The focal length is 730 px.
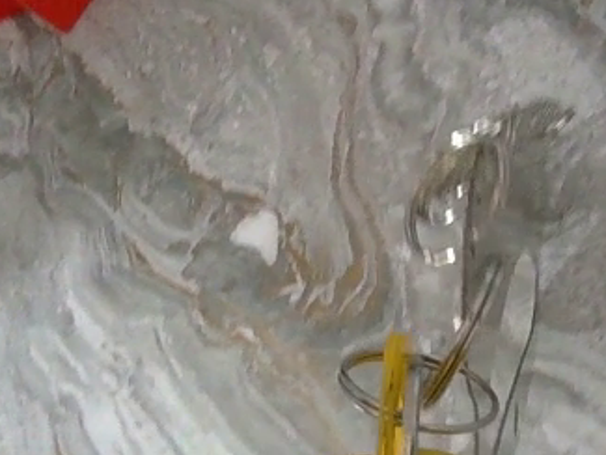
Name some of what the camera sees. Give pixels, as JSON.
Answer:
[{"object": "keys", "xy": [388, 414]}]

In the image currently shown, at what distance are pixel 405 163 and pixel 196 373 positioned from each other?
10.8 centimetres

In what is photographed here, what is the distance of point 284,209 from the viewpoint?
276 millimetres

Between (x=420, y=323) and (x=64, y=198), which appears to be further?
(x=64, y=198)

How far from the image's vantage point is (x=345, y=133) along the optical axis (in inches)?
10.83

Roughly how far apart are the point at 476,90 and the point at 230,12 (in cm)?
11.4

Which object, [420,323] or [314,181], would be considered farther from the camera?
[314,181]

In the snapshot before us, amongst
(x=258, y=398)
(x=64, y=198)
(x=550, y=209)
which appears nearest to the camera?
(x=550, y=209)

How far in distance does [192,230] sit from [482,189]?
0.112m

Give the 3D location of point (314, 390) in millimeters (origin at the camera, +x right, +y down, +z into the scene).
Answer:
(4, 56, 253)

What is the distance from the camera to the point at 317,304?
26.1 centimetres

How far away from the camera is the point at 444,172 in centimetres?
25.6

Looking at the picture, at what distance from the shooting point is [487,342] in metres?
0.235

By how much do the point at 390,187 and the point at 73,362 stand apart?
141 mm

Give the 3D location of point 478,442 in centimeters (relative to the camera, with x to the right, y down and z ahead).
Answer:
(5.6, 6.9, 22.8)

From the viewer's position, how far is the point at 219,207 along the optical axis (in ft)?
0.942

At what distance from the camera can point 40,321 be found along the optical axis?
304mm

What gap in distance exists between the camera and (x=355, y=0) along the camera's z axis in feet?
0.949
